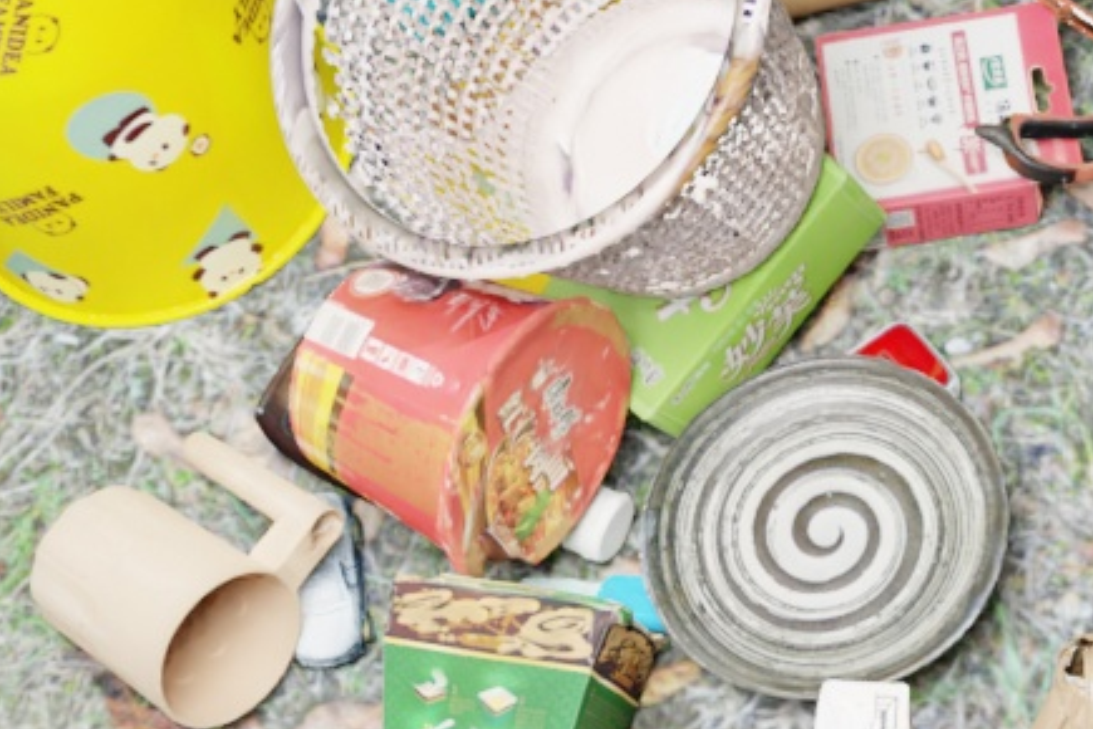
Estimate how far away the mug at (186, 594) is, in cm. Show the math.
Endpoints: (61, 511), (280, 682)
True size: about 13.4 cm
Apparent size = sqrt((280 - 61)^2 + (682 - 511)^2) = 278 px
Focal length: about 2310 px
Depth = focal length * true size / apparent size = 2310 * 13.4 / 278 = 111.3 cm
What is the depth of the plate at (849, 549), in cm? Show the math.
Endpoints: (644, 525), (1009, 525)
True size: about 17.4 cm
Apparent size = 1009 - 644 = 365 px
Depth = focal length * true size / apparent size = 2310 * 17.4 / 365 = 110.1 cm
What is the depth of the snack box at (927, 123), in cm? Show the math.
Endpoints: (830, 142), (1075, 102)
True size: about 12.9 cm
Apparent size = sqrt((1075 - 830)^2 + (142 - 102)^2) = 248 px
Depth = focal length * true size / apparent size = 2310 * 12.9 / 248 = 120.2 cm
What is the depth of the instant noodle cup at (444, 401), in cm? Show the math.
Endpoints: (326, 296), (602, 486)
True size: about 15.5 cm
Apparent size = sqrt((602 - 326)^2 + (486 - 296)^2) = 335 px
Depth = focal length * true size / apparent size = 2310 * 15.5 / 335 = 106.9 cm
